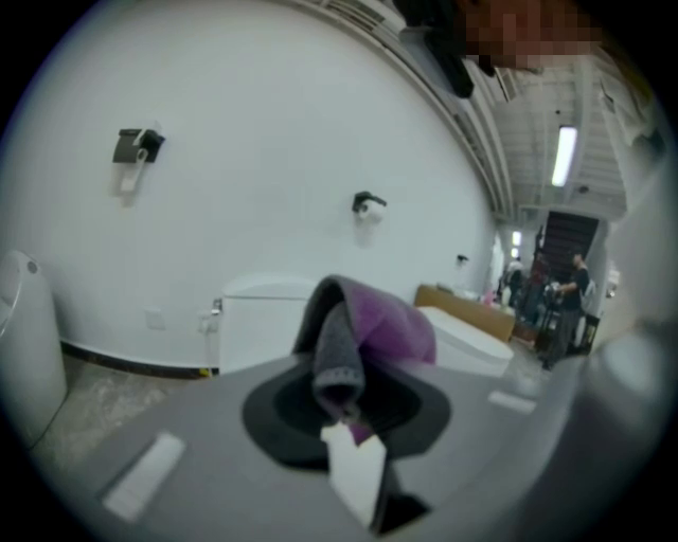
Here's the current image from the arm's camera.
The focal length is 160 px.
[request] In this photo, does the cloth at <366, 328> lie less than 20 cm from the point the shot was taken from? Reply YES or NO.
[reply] YES
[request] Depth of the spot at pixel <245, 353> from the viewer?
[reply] 38.0 cm
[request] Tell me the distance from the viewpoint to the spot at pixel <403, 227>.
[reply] 108.9 cm
